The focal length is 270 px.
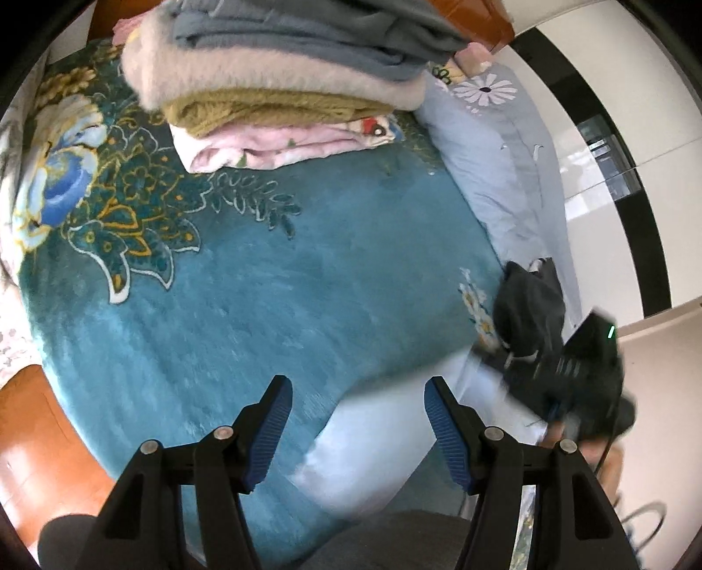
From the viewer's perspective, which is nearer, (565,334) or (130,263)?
(130,263)

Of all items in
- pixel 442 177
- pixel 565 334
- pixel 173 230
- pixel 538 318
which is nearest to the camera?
pixel 173 230

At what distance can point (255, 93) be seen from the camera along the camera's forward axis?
0.164 metres

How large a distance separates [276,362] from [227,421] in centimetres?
6.2

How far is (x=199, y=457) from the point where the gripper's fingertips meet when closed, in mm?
85

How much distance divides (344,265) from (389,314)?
74mm

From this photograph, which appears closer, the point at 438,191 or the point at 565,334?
the point at 438,191

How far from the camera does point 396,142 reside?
0.450 meters

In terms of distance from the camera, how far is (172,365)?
6.16 inches

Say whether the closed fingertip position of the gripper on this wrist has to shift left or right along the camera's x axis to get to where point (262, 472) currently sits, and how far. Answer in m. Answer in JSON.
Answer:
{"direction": "left", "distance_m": 0.029}

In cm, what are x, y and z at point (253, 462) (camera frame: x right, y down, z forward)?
(-3.0, 4.6, 6.6)

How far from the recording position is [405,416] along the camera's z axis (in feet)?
0.878

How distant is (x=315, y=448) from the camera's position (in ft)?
0.653

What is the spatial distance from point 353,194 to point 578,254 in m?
1.788

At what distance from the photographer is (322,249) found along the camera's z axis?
26.8 centimetres

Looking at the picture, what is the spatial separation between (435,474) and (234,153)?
41.6 cm

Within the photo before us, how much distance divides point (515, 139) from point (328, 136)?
80.6cm

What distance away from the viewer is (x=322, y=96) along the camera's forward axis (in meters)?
0.206

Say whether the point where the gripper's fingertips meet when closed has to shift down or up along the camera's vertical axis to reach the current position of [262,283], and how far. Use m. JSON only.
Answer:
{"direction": "up", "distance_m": 0.053}

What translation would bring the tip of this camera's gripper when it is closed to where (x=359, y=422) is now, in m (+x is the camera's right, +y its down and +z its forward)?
(0.004, 0.073, 0.101)

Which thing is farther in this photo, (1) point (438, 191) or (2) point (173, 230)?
(1) point (438, 191)

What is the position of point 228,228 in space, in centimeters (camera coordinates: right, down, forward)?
(-10.9, -6.6, 20.8)

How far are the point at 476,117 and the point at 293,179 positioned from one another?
515 millimetres

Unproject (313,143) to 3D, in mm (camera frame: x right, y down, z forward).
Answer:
(-51, -200, 288)

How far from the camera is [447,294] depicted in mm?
391

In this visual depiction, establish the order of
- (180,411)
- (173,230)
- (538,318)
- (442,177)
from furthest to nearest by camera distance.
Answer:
(442,177), (538,318), (173,230), (180,411)

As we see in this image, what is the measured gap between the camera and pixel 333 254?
0.898ft
